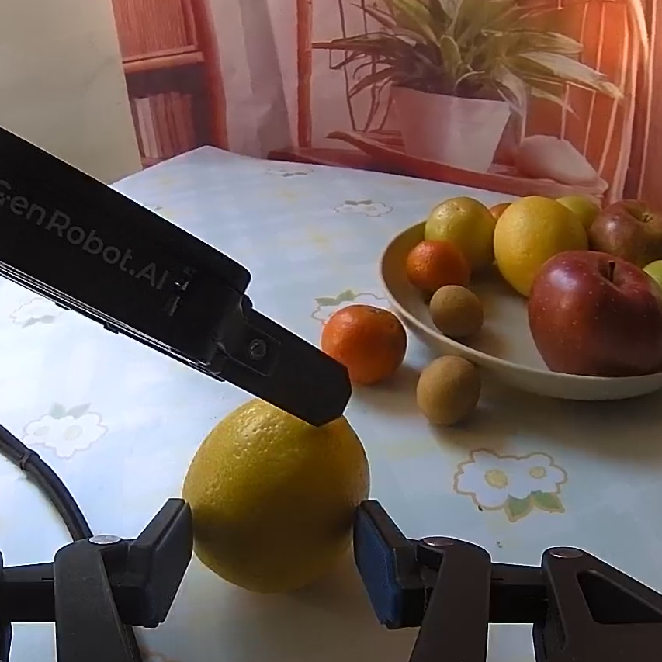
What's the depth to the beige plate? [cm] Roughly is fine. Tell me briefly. Around 30 centimeters.
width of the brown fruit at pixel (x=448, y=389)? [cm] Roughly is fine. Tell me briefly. About 3 centimeters.
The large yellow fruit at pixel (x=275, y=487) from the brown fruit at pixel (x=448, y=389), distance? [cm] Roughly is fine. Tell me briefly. Best guess: 12 centimeters.
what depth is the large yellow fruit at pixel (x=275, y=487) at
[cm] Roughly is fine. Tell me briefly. Close to 13 centimeters.
